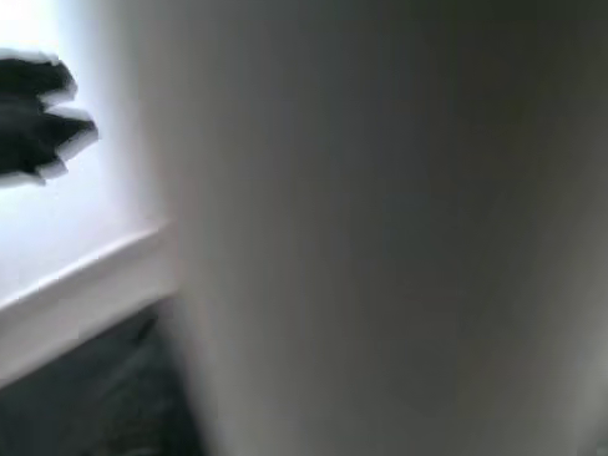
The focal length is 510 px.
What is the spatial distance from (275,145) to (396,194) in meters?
0.012

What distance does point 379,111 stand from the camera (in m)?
0.048

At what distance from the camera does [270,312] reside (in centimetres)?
5.7

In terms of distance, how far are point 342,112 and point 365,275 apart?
0.016 metres

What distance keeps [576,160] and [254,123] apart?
3.0cm

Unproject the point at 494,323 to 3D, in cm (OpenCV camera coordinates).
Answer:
(2.0, 1.0, 5.2)

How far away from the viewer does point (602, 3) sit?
0.040 meters

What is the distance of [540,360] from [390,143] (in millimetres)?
30

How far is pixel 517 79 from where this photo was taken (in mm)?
47

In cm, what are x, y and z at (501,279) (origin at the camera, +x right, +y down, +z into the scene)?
(1.9, 0.5, 5.0)

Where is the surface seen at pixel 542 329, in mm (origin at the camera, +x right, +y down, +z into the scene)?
(25, 11, 53)

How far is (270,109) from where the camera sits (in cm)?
4.8

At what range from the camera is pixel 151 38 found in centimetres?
4.1

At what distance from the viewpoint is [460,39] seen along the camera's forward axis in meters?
0.047

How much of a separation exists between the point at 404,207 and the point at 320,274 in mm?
11

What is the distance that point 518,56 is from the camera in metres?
0.046

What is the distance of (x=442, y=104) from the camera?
0.047 meters

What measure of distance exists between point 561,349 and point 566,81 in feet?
0.093
